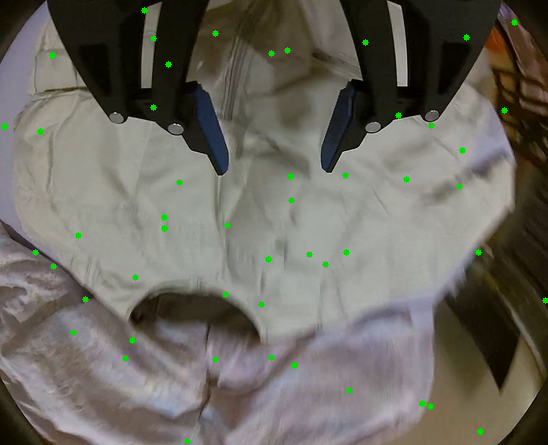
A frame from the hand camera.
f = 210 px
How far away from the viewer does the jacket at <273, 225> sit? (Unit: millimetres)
204

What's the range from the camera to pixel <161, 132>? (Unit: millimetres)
140

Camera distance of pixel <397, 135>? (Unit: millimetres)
148

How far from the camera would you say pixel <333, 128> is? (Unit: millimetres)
93

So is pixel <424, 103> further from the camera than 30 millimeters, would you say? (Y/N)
Y

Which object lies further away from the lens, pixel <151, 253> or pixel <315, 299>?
pixel <315, 299>

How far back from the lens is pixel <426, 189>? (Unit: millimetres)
196

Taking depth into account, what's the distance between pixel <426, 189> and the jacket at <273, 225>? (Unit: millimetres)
183

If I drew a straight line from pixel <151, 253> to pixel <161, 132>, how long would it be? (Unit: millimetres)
136

